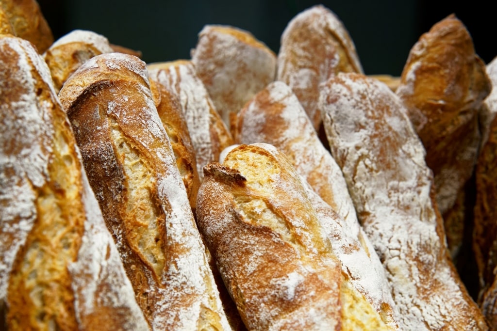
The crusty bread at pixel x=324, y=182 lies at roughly 590 mm from the camera.
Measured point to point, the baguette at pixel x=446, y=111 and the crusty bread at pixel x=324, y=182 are 153 mm apart.
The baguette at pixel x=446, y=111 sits 647 mm from the camera.
